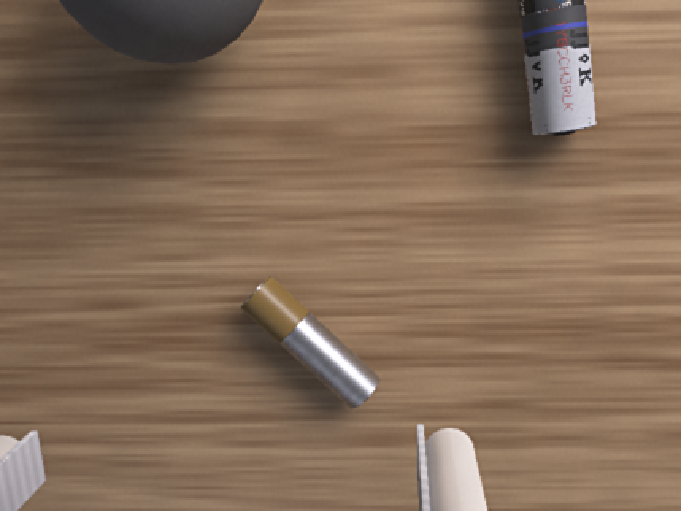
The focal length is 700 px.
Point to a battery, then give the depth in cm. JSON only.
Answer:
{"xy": [311, 343], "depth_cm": 22.3}

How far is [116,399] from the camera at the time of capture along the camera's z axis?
0.822 ft

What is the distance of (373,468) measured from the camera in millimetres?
244

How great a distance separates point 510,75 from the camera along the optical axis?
212mm

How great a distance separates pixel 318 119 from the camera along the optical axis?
0.728ft

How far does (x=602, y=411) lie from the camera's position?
0.753 ft

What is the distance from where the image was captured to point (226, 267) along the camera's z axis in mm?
235

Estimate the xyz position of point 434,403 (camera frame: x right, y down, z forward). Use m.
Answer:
(0.033, 0.052, 0.236)

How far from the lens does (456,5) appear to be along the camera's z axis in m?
0.210

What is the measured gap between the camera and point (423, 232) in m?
0.225
